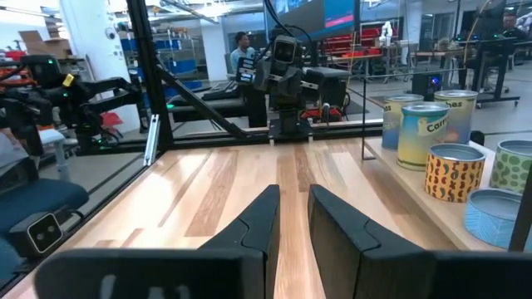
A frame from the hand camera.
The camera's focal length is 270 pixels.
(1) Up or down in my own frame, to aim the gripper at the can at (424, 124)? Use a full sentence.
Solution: To aim directly at the can at (424, 124), the end effector must shift, in its own frame, down.
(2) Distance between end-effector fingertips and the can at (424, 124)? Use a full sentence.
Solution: Measured at the fingertips, my distance to the can at (424, 124) is 380 mm.
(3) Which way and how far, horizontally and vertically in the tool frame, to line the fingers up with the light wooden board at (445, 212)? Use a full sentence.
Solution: The in-plane displacement from the gripper axis to the light wooden board at (445, 212) amounts to 204 mm to the right and 126 mm down.
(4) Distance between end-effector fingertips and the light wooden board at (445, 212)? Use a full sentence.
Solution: Measured at the fingertips, my distance to the light wooden board at (445, 212) is 301 mm.
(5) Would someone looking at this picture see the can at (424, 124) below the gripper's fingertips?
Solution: No.
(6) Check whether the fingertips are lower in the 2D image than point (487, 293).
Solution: No.
